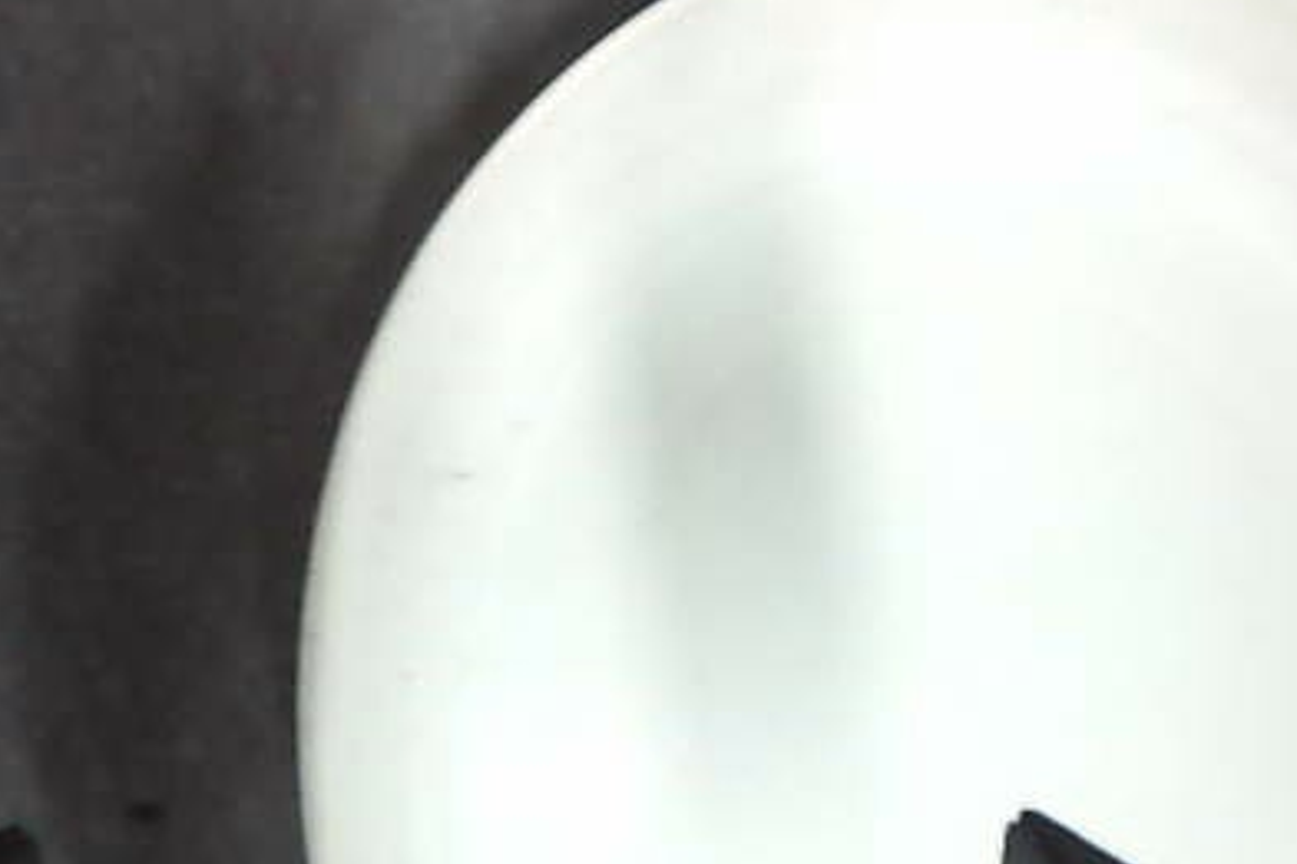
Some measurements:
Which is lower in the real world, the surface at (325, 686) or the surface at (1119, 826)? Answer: It's the surface at (1119, 826).
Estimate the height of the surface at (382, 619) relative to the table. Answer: It's 0.6 in up.
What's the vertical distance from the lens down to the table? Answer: It's 7.4 in up.
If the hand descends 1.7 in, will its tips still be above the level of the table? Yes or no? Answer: Yes.
